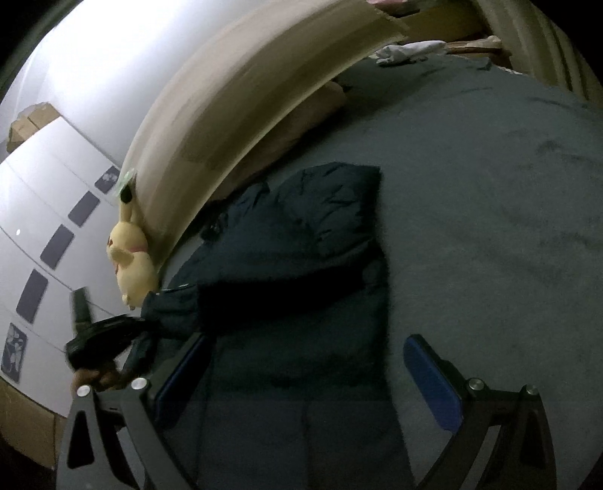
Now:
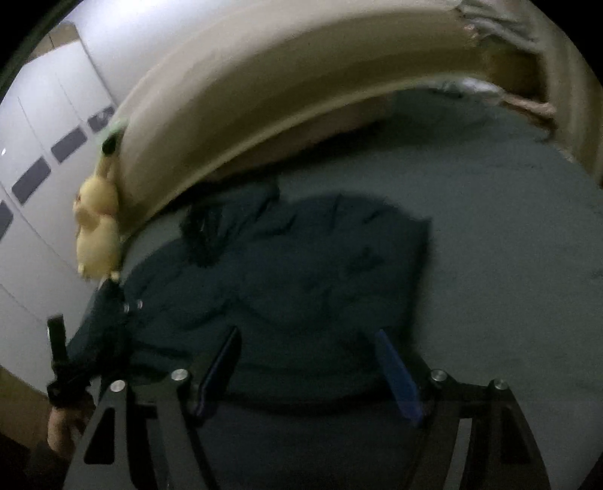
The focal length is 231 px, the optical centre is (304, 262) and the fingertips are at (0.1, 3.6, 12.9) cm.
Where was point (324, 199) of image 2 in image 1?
[296, 175]
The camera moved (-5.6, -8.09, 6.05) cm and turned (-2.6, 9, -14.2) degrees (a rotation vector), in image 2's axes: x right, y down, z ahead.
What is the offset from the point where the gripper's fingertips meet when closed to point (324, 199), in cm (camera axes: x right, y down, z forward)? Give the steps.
Match in image 1: (296, 175)
Lens distortion: small
With the camera's turn undone = (296, 175) rotated by (2.6, -9, 14.2) degrees = (283, 158)
Parallax in x = 283 - 324 = -41 px
Pixels from centre = 283 - 304 = -21 px
Depth = (focal length * move right - pixels from centre * move ahead) / parallax = (231 * (-5.6) - (-21) * 6.05) / (-41) = (-1293.6 - (-127.05)) / (-41) = -1166.55 / (-41) = 28.5 cm
Right of the camera ≈ 2.5 cm
Down from the camera ≈ -8.0 cm
Offset = (right, down, depth) - fingertips = (2.5, -8.0, 28.5) - (0.1, 3.6, 12.9) = (2.4, -11.6, 15.6) cm
Would the fingertips close on that exact spot? no
